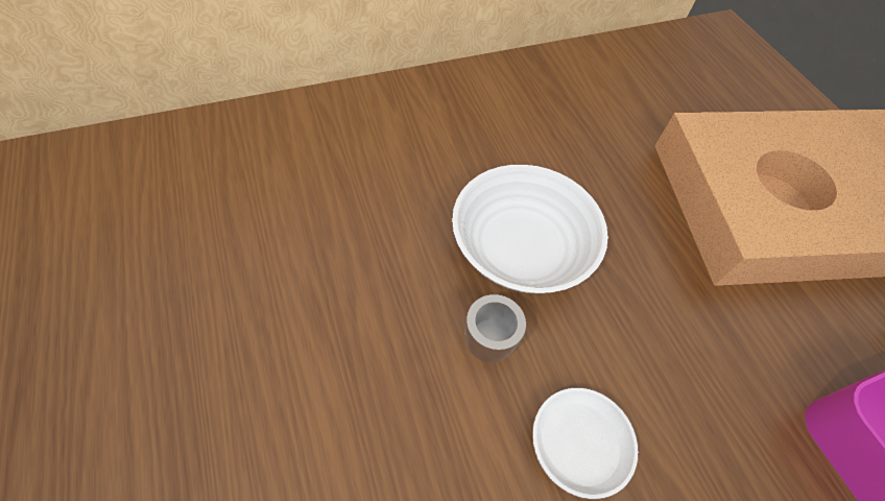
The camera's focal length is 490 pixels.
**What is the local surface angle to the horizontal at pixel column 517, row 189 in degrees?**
roughly 51°

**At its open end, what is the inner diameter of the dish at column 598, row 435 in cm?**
roughly 5 centimeters

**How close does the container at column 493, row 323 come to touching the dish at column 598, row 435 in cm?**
roughly 3 centimeters

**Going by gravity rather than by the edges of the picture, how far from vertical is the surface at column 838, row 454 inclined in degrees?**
roughly 0°

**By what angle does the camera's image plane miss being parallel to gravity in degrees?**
roughly 58°

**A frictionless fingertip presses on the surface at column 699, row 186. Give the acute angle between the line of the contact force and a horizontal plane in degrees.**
roughly 0°

